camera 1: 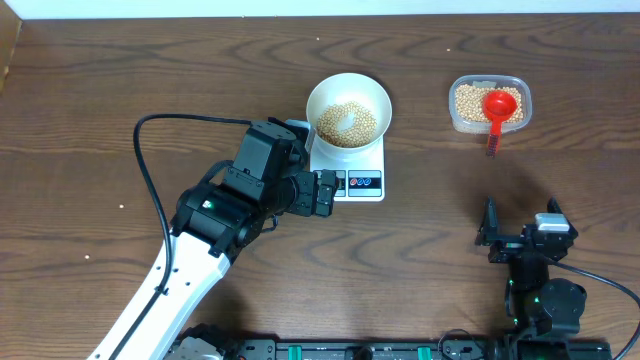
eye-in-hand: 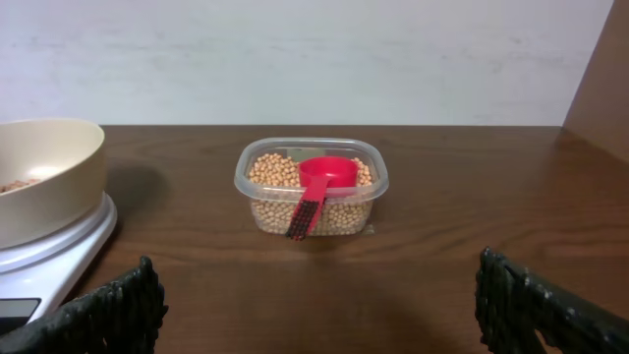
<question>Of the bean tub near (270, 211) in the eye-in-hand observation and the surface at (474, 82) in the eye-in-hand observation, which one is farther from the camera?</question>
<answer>The surface at (474, 82) in the eye-in-hand observation</answer>
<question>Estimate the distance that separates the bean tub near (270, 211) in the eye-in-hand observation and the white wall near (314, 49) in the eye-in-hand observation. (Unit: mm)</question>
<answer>339 mm</answer>
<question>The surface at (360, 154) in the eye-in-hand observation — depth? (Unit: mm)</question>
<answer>384 mm</answer>
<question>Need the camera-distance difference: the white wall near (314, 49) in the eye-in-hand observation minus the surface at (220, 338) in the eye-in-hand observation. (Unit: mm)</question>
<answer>297 mm</answer>
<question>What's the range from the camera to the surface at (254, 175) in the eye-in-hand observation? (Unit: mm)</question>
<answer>348 mm</answer>
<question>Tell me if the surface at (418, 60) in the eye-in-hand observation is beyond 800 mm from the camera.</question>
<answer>No</answer>
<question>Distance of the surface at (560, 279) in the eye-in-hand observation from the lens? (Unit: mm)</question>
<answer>305 mm</answer>
